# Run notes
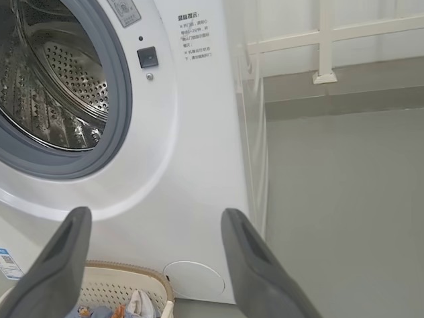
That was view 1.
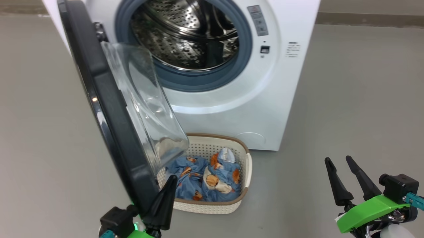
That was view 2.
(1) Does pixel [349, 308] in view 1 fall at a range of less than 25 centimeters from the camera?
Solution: No.
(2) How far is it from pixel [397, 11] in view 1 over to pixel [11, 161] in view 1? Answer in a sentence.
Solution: The real-world distance between pixel [397, 11] in view 1 and pixel [11, 161] in view 1 is approximately 122.0 centimeters.
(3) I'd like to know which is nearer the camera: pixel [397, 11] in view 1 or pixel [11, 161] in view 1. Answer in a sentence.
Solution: In the comparison between pixel [397, 11] in view 1 and pixel [11, 161] in view 1, the closer to the camera is pixel [11, 161] in view 1.
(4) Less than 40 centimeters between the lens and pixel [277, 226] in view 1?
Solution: No.
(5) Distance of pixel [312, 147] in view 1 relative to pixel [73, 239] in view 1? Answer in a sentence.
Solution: A string stretched from pixel [73, 239] in view 1 to pixel [312, 147] in view 1 would measure 102.5 centimeters.
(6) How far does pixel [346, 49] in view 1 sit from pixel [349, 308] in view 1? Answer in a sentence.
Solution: Taking depth into account, pixel [349, 308] in view 1 and pixel [346, 49] in view 1 are 99.2 centimeters apart.
